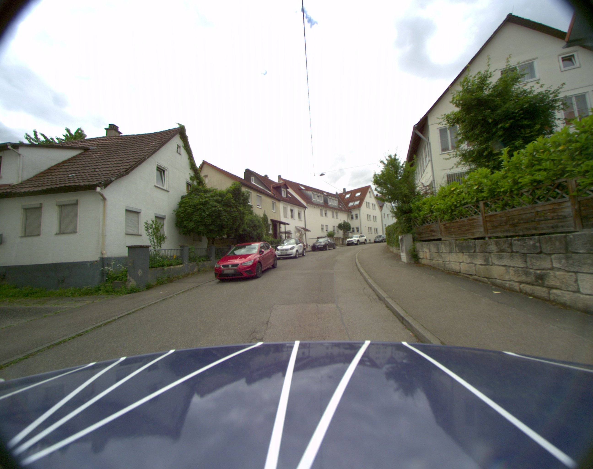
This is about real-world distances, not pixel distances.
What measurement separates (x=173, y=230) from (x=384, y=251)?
13.4 meters

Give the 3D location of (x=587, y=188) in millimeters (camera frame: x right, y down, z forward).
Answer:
(4305, -721, 3090)

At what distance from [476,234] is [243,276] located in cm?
707

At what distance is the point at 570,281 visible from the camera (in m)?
3.02

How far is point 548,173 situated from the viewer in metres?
3.58

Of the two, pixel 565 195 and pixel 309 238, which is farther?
pixel 309 238

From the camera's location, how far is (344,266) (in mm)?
10718

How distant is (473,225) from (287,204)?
70.6ft

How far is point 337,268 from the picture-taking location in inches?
402

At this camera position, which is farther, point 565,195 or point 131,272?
point 131,272

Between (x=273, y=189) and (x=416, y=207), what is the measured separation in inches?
782

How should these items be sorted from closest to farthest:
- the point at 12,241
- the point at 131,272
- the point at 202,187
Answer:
1. the point at 131,272
2. the point at 12,241
3. the point at 202,187

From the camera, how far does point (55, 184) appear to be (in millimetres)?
8408

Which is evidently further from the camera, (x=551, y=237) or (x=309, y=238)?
(x=309, y=238)

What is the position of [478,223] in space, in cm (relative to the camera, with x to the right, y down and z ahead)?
(453, -34, 521)

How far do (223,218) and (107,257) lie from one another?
495 cm

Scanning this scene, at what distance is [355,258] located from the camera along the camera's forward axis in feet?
41.7

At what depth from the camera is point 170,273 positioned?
8.78 m

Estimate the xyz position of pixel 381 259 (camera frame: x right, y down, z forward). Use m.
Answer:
(4.33, 1.18, 10.77)

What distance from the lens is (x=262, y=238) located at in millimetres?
17089

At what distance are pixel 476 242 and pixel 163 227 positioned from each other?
12.9 meters

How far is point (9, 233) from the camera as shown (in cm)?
806

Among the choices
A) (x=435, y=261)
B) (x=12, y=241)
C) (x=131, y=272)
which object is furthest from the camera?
(x=12, y=241)
